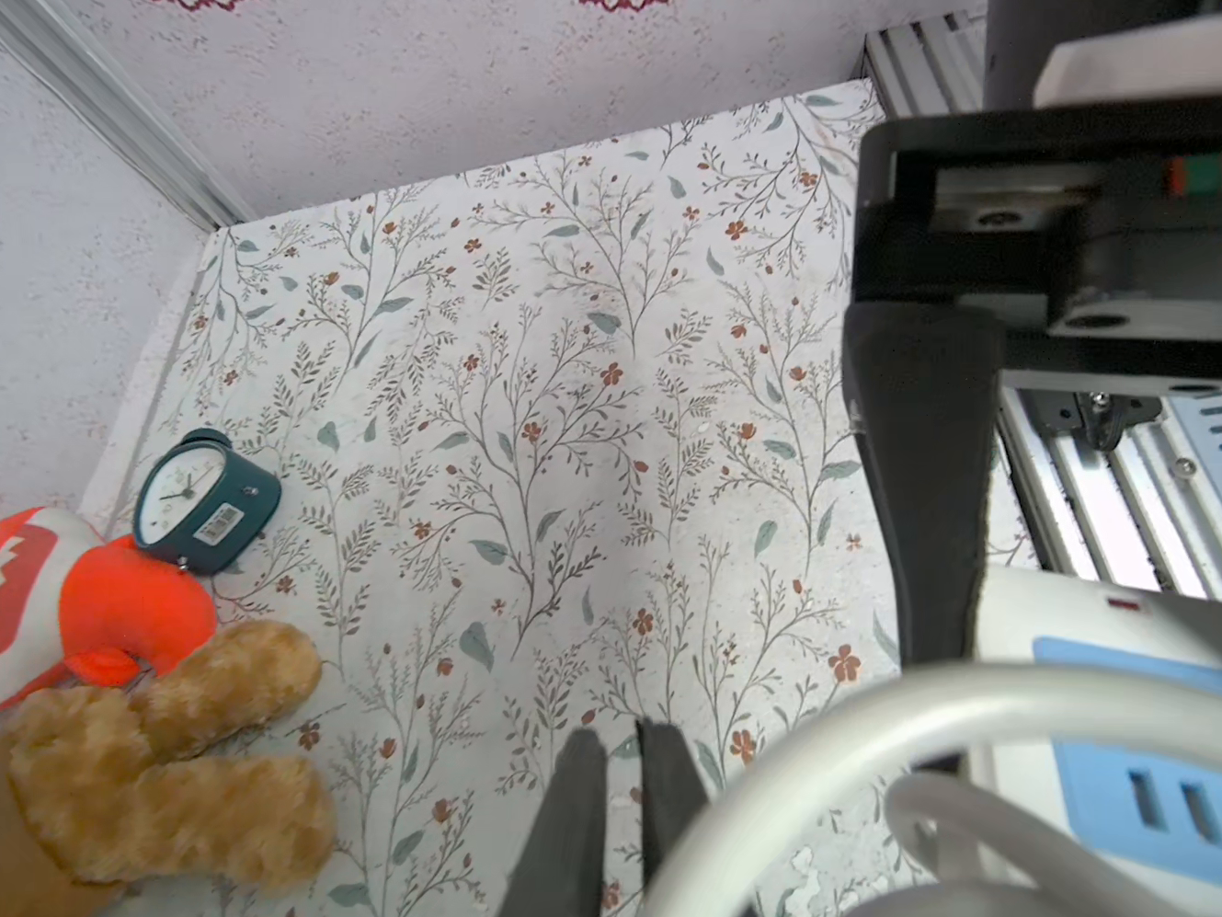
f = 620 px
Query: Before I do anything, I need to know how wide the alarm clock located at (207, 499) is. (in centimetres)
Result: 9.3 centimetres.
Query: What's the range from the camera to the brown plush located at (85, 807) (centimetres)?
Result: 32.9 centimetres.
